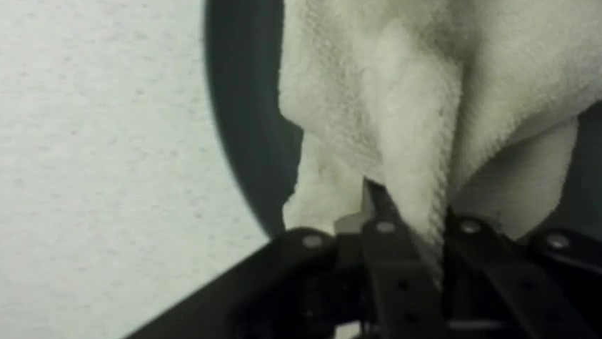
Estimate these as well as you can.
(1) How far is the cloth @ x=480, y=43 from where the picture was taken? I need it in centimeters. Number only.
Solution: 15.1
